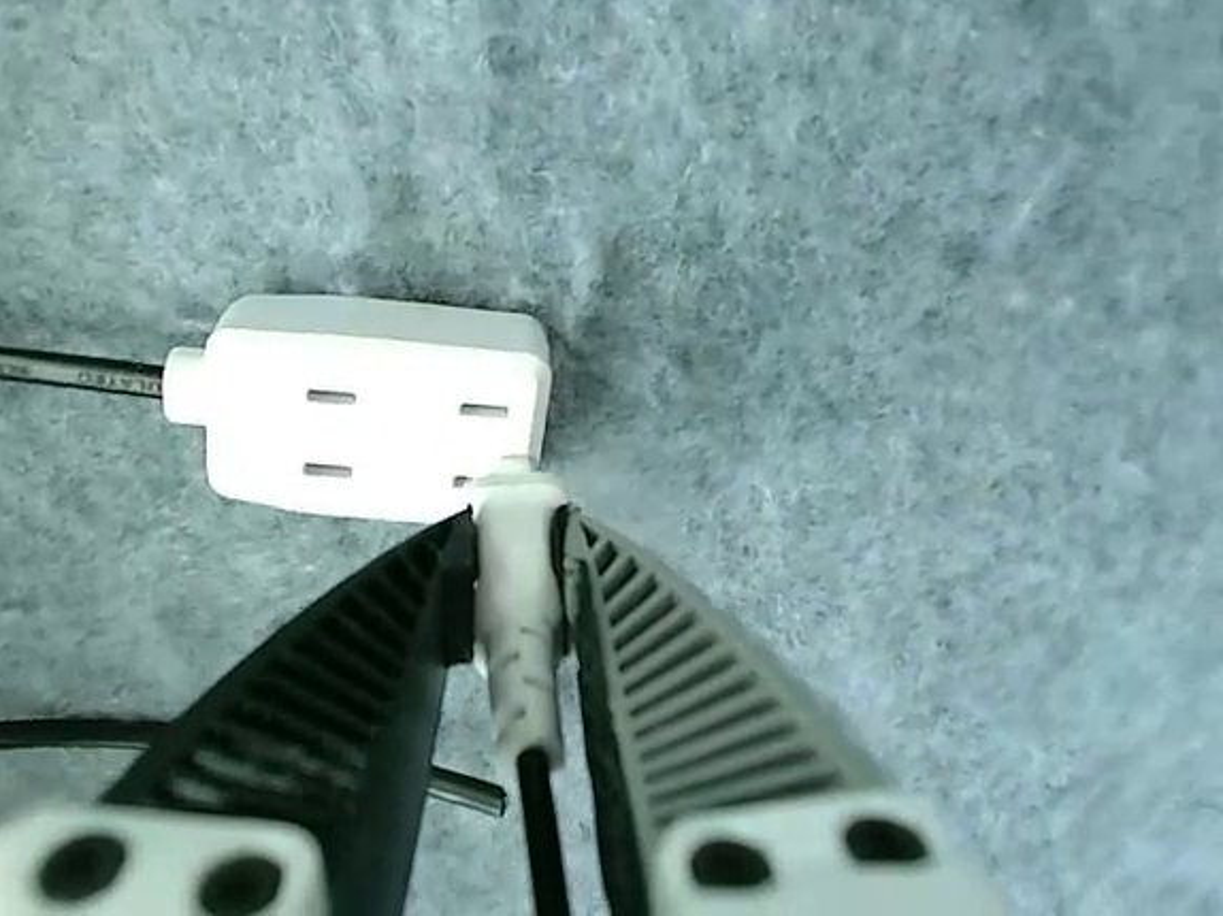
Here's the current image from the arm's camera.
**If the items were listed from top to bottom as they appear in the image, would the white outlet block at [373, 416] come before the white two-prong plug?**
Yes.

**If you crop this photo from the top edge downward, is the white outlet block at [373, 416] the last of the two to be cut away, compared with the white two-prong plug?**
No.

